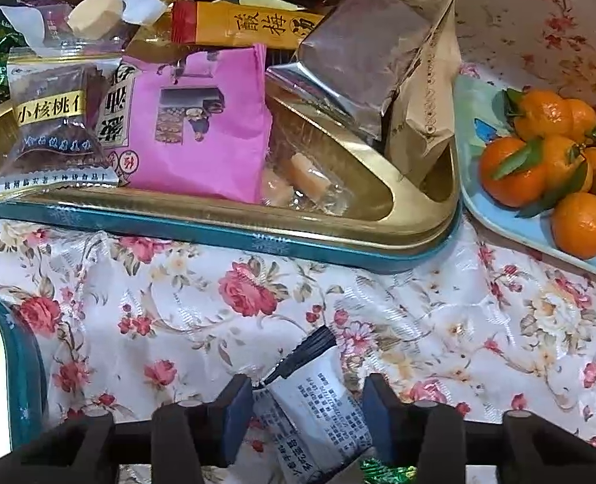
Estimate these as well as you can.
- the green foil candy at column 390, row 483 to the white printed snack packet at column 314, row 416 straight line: 4.4 cm
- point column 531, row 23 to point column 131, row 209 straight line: 27.2 cm
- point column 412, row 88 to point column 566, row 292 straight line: 14.6 cm
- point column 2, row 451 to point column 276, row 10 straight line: 26.8 cm
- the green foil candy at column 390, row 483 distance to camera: 15.1 cm
